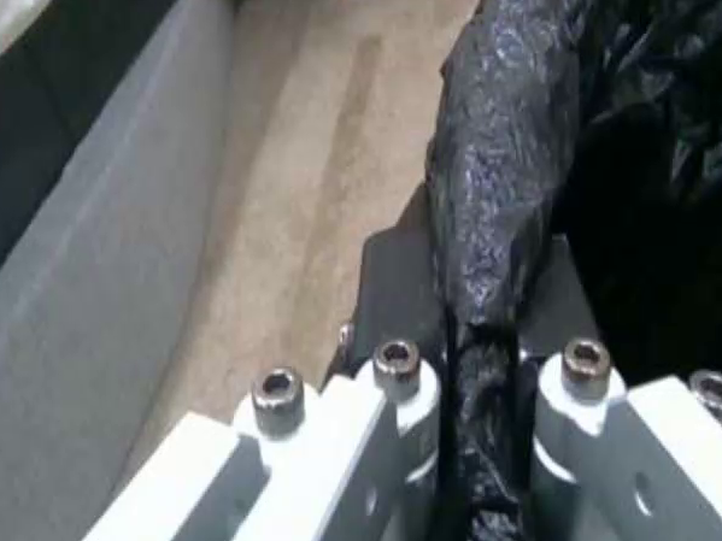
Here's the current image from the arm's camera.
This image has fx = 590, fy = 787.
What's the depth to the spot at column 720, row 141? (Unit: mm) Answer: 168 millimeters or so.
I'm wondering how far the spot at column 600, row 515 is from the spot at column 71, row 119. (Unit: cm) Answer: Roughly 57.5 centimeters in a straight line.
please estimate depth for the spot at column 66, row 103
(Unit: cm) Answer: It's roughly 54.8 centimeters from the lens.
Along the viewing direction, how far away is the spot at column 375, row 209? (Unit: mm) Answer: About 700 millimeters from the camera.
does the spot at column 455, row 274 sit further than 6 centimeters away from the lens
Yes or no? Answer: yes
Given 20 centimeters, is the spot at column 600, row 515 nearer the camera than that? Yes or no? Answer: yes
